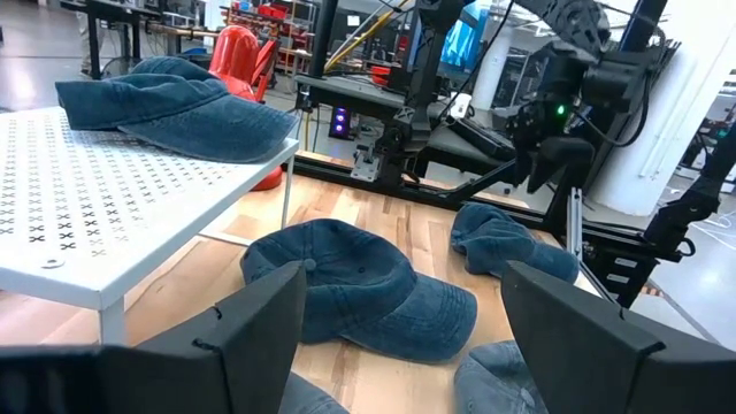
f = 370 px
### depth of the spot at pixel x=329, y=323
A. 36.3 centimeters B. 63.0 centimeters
A

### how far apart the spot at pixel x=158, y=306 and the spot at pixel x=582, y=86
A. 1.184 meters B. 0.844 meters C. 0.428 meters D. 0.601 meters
D

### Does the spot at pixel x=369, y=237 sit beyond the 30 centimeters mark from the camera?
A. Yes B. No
A

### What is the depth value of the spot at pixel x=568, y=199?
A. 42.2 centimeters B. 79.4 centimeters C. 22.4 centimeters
B

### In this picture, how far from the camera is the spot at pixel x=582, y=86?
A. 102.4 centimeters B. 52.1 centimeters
B

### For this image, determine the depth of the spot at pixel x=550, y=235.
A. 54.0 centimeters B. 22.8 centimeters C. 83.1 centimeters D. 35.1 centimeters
C

